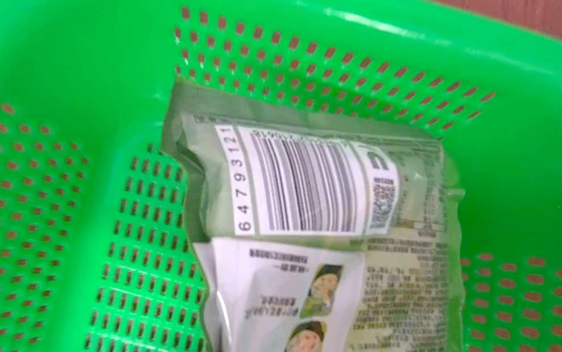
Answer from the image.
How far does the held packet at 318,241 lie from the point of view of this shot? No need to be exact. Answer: About 10 cm.
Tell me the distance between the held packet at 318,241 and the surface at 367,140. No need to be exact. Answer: ~4 cm
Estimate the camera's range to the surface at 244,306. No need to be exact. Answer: Close to 9 cm.
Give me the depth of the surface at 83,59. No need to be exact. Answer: The camera is 14 cm from the surface at 83,59.
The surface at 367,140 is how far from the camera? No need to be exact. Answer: 13 cm or so.
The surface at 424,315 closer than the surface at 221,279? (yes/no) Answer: no
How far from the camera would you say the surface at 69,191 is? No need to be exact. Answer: Maybe 17 cm.
